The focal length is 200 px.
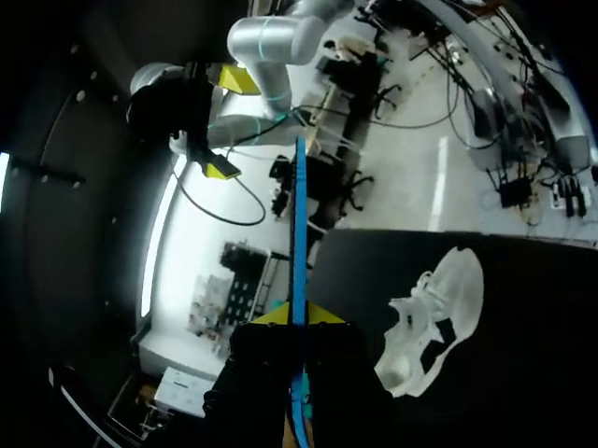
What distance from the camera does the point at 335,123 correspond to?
3414 mm

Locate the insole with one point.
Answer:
(299, 234)

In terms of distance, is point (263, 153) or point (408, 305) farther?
point (263, 153)

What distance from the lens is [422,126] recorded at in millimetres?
1472

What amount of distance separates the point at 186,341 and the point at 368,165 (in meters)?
4.298

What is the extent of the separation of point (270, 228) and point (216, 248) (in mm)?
946

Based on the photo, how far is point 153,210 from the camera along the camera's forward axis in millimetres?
2251

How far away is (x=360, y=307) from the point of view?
1.654 ft

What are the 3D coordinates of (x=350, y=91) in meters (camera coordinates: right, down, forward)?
(0.765, -2.124, 2.403)

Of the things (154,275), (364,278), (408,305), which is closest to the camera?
(408,305)

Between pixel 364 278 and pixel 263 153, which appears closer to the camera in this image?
pixel 364 278

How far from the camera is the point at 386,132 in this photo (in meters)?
2.137

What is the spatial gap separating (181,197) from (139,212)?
0.779 meters

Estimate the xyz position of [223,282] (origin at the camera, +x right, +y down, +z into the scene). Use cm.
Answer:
(-112.7, 77.2, 267.1)

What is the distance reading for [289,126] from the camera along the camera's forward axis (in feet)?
1.928

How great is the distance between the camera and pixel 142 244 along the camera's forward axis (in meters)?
2.376

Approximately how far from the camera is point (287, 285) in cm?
322.2

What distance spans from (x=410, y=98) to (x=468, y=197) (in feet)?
5.508
